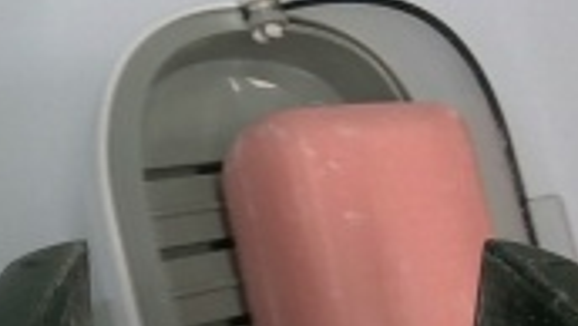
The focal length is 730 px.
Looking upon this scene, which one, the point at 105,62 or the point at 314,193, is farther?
the point at 105,62

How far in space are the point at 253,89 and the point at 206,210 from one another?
3.3cm

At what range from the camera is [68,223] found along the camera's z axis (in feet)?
0.62

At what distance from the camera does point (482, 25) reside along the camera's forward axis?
8.54 inches

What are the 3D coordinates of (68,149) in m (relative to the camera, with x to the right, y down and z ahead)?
(-0.059, -0.004, 0.193)

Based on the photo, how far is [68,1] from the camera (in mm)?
203

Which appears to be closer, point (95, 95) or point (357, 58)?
point (357, 58)

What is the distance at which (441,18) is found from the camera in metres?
0.22

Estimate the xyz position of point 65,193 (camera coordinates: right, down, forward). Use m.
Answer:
(-0.059, 0.008, 0.190)

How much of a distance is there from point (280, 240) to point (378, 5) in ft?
0.23

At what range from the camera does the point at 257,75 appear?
169 millimetres

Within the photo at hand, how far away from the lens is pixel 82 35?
0.20m

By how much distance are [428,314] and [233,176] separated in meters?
0.05

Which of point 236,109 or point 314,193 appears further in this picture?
point 236,109

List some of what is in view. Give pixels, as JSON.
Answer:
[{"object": "soap dish", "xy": [126, 193]}]

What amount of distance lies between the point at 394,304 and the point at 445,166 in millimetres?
33

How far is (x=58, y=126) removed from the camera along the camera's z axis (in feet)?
0.64

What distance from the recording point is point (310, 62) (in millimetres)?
173
